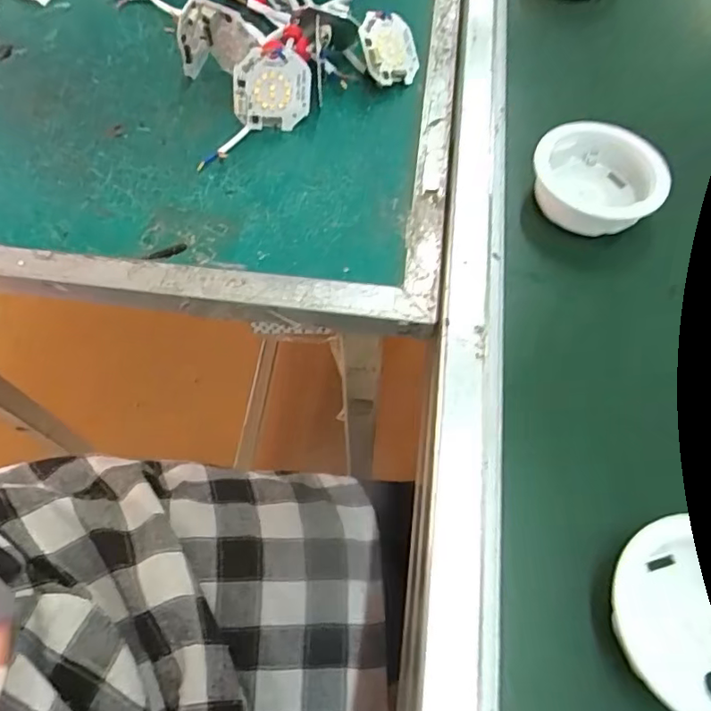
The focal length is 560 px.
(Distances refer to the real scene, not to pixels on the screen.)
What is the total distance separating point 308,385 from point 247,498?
72.5 centimetres

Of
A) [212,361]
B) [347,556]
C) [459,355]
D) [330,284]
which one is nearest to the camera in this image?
[459,355]

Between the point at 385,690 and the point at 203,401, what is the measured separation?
33.46 inches

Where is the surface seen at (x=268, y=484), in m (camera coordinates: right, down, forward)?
(-0.064, 0.094, 0.407)

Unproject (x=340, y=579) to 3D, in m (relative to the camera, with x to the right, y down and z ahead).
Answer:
(-0.010, 0.151, 0.375)

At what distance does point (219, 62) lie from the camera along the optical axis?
1.324ft

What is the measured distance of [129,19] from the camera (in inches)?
17.43

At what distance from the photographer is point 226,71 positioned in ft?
1.334

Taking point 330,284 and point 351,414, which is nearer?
point 330,284

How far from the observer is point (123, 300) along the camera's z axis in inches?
12.86

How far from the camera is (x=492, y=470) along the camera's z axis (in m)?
0.253

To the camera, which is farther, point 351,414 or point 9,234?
point 351,414

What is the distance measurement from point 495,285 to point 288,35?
0.772 feet

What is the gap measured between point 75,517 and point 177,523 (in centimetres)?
5.9

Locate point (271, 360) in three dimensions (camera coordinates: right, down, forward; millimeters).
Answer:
(-167, 10, 1113)

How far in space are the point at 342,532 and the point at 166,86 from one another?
0.341 m

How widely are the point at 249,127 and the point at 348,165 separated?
73mm

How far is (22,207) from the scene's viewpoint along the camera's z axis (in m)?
0.344

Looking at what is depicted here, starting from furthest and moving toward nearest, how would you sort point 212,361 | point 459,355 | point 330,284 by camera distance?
point 212,361
point 330,284
point 459,355

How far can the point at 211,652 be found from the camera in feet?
0.996

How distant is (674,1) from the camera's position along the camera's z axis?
54.94 inches

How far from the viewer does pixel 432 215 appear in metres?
0.339

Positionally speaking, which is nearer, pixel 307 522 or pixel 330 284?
pixel 330 284
